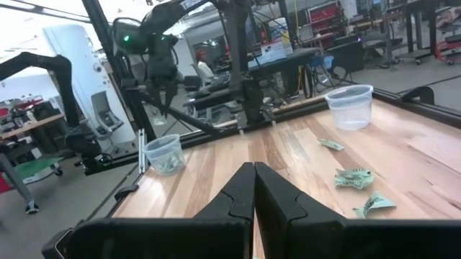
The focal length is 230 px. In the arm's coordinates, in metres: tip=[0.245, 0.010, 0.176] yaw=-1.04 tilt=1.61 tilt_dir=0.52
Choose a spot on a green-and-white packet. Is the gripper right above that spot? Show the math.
Green-and-white packet: pixel (378, 201)
Going straight down, the gripper lands: below the picture
Offset right in the picture ≈ 0.154 m
Offset up in the picture ≈ 0.182 m
Picture right, in the arm's axes = (cos(yaw), sin(yaw)) = (cos(-1.04), sin(-1.04)) = (0.506, -0.862)
Picture up, in the arm's axes = (-sin(yaw), cos(yaw)) = (0.862, 0.506)
Move = offset right · picture right + offset up · picture up = 0.154 · (0.506, -0.862) + 0.182 · (0.862, 0.506) = (0.235, -0.041) m
Target = tip + move = (0.245, 0.010) + (0.235, -0.041) = (0.480, -0.031) m
Length of the move = √(0.235² + (-0.041)²) = 0.239 m
Lined up (within 0.02 m)? 0.239 ≥ 0.02, so no
